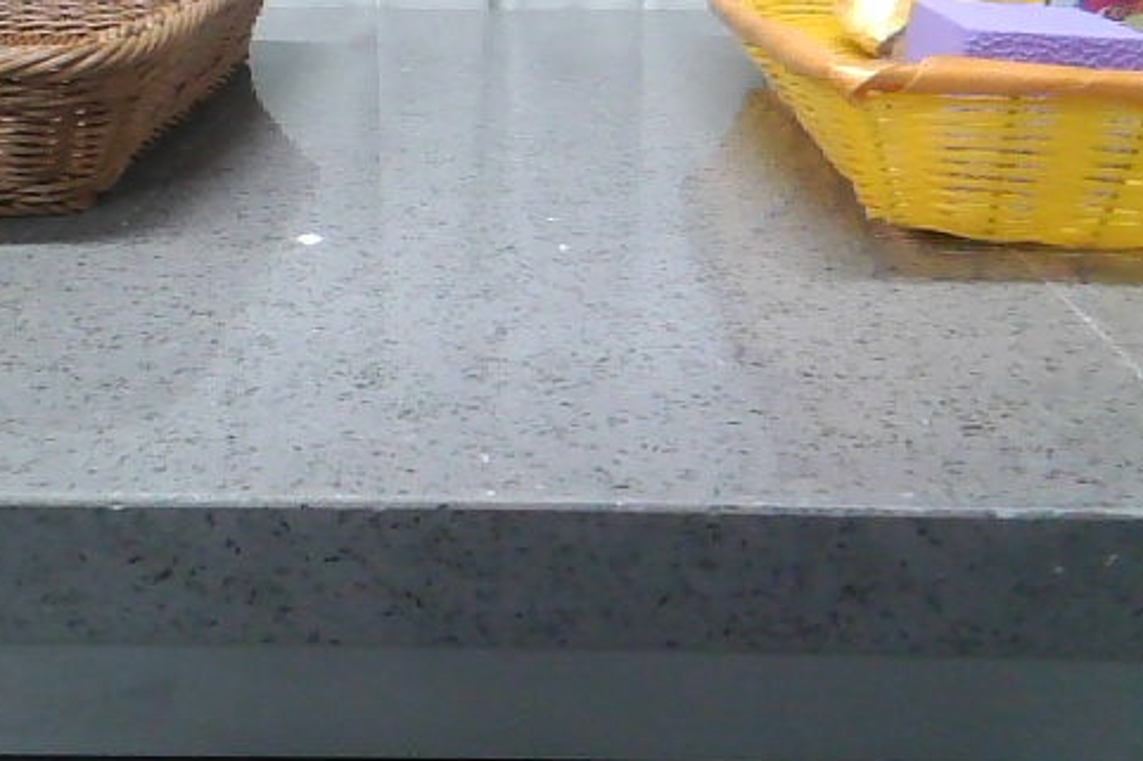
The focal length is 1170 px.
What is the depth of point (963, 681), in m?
0.291
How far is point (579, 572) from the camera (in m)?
0.256
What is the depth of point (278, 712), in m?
0.297
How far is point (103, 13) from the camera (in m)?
0.667
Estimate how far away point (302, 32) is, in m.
0.843
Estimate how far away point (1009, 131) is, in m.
0.337
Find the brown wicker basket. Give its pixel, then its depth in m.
(169, 10), 0.669 m
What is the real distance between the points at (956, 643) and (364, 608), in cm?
13.3
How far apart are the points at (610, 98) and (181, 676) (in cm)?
65.2
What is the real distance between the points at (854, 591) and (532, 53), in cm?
65.1
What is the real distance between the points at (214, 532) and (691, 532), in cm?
10.3
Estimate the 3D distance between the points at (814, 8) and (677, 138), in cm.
20.1
